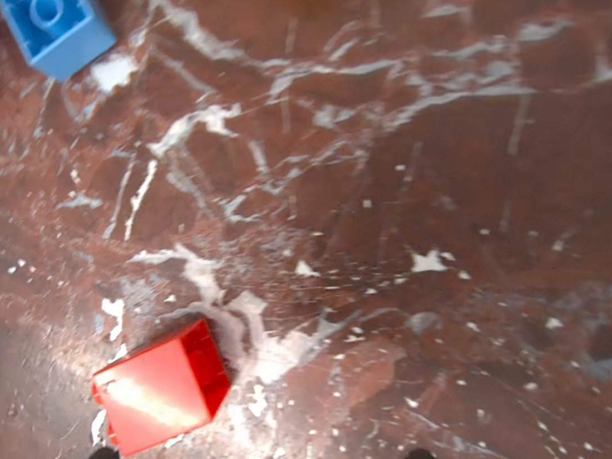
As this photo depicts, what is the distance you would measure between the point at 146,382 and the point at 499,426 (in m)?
0.142

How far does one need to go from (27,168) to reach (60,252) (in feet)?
0.134

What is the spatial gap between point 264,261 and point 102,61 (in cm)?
11.3

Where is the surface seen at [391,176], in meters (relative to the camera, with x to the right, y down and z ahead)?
(0.034, -0.020, 0.162)

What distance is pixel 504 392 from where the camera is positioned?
0.529 feet

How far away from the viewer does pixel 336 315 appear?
16.2 cm

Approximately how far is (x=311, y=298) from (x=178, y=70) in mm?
110

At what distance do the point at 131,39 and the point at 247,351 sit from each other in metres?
0.140

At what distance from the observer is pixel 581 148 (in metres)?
0.161

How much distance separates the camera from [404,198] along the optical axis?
16.2cm

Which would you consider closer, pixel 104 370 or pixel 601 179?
pixel 104 370

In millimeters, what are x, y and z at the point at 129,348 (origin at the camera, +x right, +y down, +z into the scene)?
(-82, 51, 163)

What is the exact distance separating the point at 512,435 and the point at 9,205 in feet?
0.792

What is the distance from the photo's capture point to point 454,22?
0.162 metres

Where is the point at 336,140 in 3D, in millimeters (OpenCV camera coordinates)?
(11, -34, 163)

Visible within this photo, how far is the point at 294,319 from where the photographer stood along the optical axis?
6.39 inches

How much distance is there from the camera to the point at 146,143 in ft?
0.537

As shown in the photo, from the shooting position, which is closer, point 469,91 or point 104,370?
point 104,370

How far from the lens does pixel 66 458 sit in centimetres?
16.3

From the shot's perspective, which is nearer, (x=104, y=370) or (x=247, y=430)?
(x=104, y=370)

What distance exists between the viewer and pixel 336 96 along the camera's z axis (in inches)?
6.40
